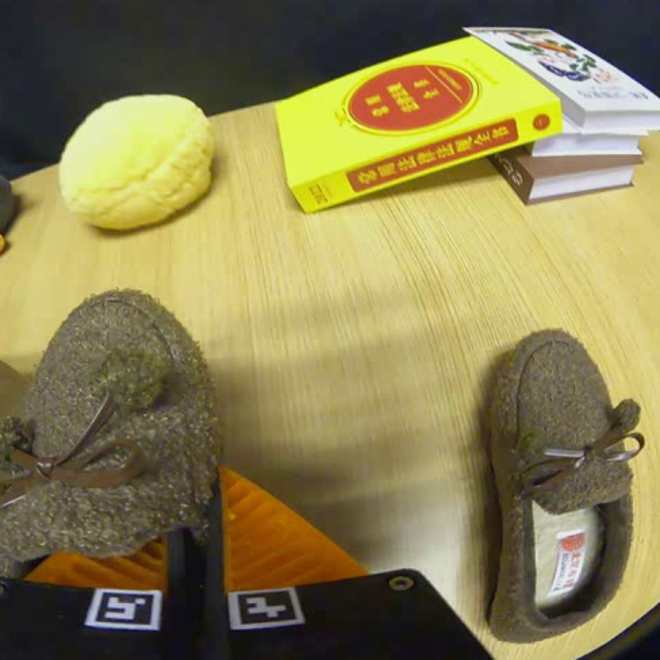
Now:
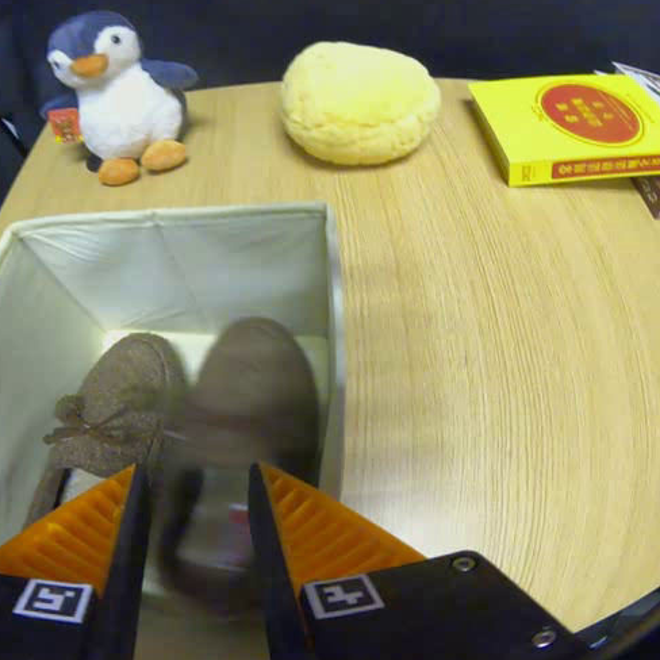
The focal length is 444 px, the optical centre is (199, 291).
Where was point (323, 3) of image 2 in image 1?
[136, 55]
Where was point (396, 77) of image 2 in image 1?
[138, 130]
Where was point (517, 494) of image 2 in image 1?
hidden
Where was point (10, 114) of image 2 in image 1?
out of view
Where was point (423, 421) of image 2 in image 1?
hidden
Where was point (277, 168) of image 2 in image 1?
[75, 242]
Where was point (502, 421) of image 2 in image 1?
hidden
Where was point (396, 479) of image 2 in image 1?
hidden
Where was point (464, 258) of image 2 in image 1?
[229, 311]
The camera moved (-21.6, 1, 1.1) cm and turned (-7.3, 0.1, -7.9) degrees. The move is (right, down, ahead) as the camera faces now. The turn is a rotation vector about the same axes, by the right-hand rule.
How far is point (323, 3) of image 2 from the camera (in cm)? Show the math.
In image 1: (136, 55)
Lens distortion: too large to triangulate
Depth by eye ≈ 48.1 cm
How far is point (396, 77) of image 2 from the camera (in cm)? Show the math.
In image 1: (138, 130)
Lens distortion: too large to triangulate
Depth by eye ≈ 35.0 cm
